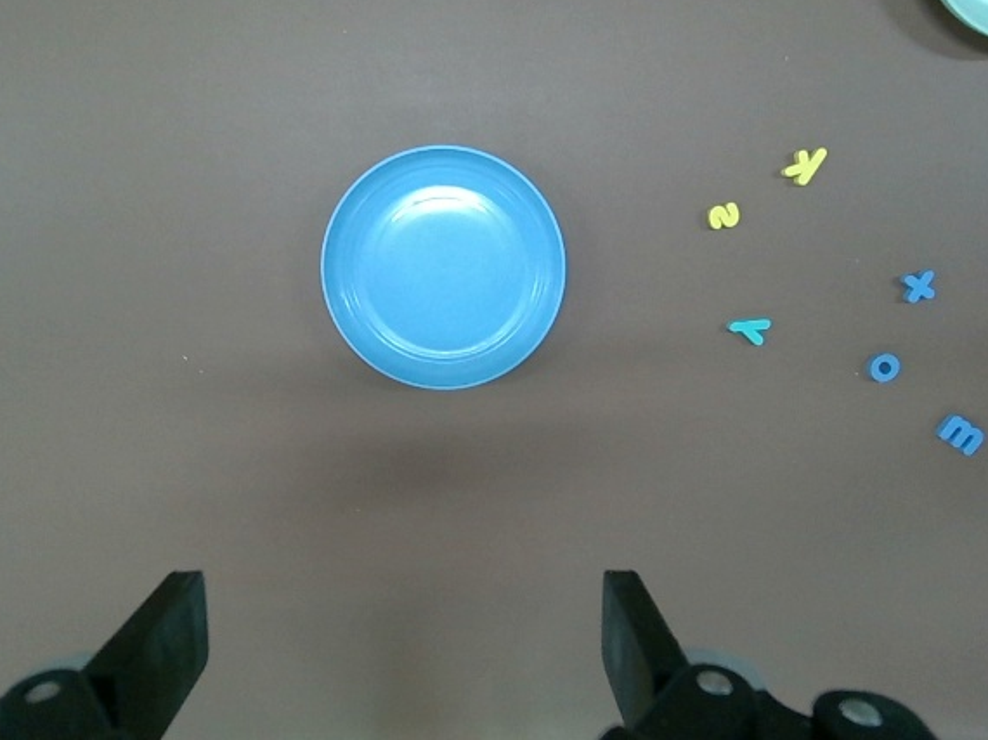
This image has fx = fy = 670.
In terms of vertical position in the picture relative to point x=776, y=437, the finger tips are further down.
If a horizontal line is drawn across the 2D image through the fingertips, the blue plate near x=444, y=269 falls above it.
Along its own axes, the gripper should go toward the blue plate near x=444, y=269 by 1 centimetre to the right and 8 centimetres up.
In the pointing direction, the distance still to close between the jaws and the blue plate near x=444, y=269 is 41 centimetres.
